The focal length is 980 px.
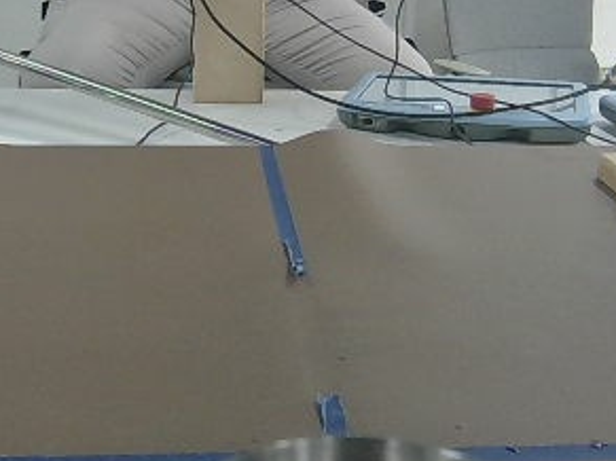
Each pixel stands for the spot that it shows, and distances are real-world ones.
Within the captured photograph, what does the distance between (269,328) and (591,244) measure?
206 millimetres

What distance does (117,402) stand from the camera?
36.6 cm

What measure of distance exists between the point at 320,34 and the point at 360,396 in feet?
4.09

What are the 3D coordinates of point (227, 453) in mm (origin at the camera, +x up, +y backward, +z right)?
(-75, -338, -27)

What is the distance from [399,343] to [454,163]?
284 mm

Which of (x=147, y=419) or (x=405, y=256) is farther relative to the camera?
(x=405, y=256)

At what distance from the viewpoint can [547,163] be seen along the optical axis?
2.254ft

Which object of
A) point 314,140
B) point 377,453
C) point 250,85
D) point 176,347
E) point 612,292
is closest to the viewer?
point 377,453

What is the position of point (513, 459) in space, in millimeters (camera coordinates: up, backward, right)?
(-77, -341, 69)

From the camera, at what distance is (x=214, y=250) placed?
1.678ft

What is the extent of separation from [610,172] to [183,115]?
0.52 metres

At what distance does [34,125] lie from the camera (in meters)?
1.16

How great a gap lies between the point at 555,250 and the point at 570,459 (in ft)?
0.66

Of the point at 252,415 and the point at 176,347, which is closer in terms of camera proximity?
the point at 252,415

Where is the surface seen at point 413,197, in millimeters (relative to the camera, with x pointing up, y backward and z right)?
(20, -606, 65)

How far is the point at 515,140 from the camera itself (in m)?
1.15

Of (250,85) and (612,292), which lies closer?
(612,292)

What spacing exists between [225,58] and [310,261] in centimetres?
81.7

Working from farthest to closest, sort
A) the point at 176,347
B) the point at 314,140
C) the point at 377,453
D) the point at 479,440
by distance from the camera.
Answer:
the point at 314,140 → the point at 176,347 → the point at 479,440 → the point at 377,453

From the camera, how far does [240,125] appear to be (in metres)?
1.19

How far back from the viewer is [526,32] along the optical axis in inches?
100.04

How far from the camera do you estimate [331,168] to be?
65.6 centimetres

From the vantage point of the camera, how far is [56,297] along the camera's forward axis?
0.45 m
